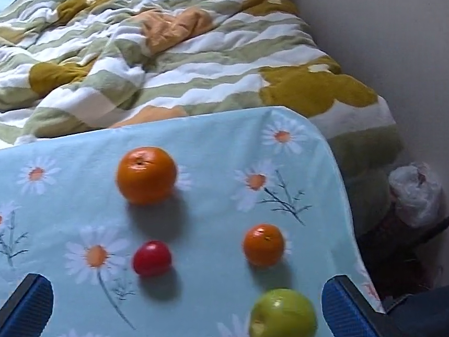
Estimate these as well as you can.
<question>From the camera's spot, on which side of the green apple should I tell someone to look for the big orange at pixel (x=146, y=175), right or left?
(A) right (B) left</question>
<answer>B</answer>
<question>To tow the big orange at pixel (x=146, y=175) closer to the centre of the photo, which side of it should the rope be tied to, left or right?
(A) left (B) right</question>
<answer>B</answer>
<question>When the red fruit at pixel (x=151, y=258) is dragged toward the photo's centre, which side of it trails, right or left?
(A) left (B) right</question>
<answer>A</answer>
<question>Moving a pointer rightward across the image, is the red fruit at pixel (x=151, y=258) reached after the green apple?
(A) no (B) yes</question>
<answer>A</answer>
<question>Suppose the gripper picks items starting from the bottom of the frame and working up. Which of the big orange at pixel (x=146, y=175) or the small orange at pixel (x=264, y=245) does it pick first?
(A) the small orange (B) the big orange</question>
<answer>A</answer>
<question>Turn the image upside down: which of the big orange at pixel (x=146, y=175) or the green apple would now appear lower?
(A) the big orange (B) the green apple</question>
<answer>A</answer>
